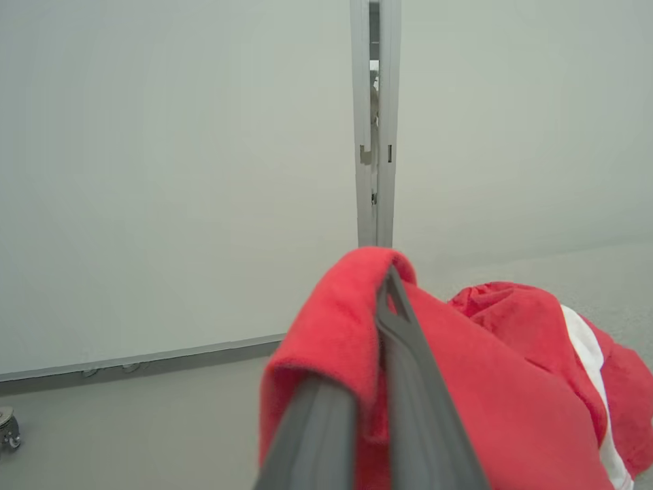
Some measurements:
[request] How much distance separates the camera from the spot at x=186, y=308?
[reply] ~74.5 cm
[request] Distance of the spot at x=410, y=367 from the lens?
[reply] ~6.8 cm
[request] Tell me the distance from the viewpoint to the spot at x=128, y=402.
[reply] ~76.3 cm
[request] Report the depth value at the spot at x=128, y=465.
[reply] ~63.1 cm
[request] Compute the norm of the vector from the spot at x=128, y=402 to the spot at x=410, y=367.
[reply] ~88.7 cm
